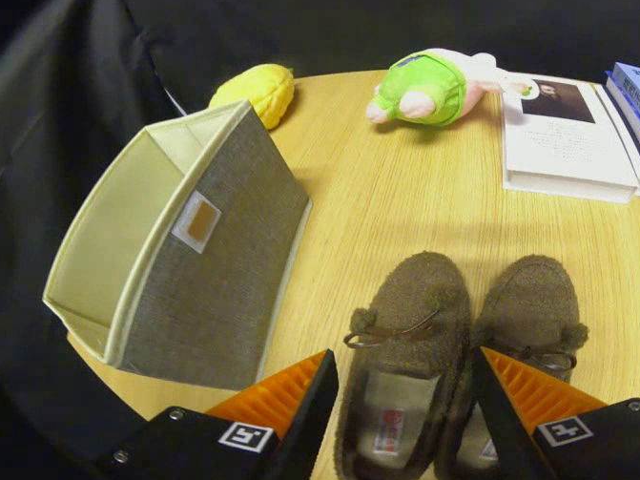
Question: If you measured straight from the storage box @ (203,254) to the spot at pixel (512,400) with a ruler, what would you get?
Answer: around 0.220 meters

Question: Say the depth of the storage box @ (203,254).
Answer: around 0.230 meters

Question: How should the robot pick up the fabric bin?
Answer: Pinch one wall at its rim.

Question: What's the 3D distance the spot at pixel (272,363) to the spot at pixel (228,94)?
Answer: around 0.458 meters

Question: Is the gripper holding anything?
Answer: Nothing is clearly gripped.

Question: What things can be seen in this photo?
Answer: A fabric storage bin, a pair of brown slippers, a yellow soft object, a pink and green plush toy and some books are on a wooden table.

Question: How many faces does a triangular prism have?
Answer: Five faces.

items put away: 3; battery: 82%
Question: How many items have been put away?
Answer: 3 items have been put away.

